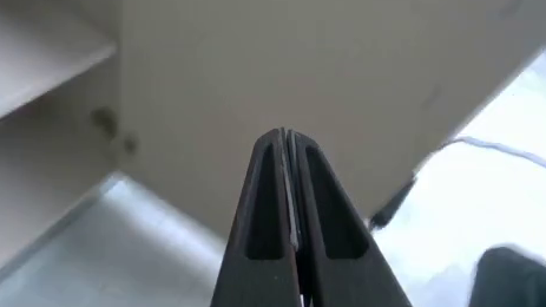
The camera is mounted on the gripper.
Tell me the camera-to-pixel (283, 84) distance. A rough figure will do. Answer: around 45 centimeters
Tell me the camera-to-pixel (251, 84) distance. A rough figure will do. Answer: around 46 centimeters
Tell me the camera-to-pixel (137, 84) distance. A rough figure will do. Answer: around 52 centimeters
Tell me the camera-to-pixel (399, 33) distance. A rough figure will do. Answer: around 36 centimeters
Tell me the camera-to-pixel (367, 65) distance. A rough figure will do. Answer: around 39 centimeters
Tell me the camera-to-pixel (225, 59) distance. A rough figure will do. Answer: around 45 centimeters
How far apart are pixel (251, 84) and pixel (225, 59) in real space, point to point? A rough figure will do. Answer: around 4 centimeters
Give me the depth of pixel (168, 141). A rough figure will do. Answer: around 58 centimeters
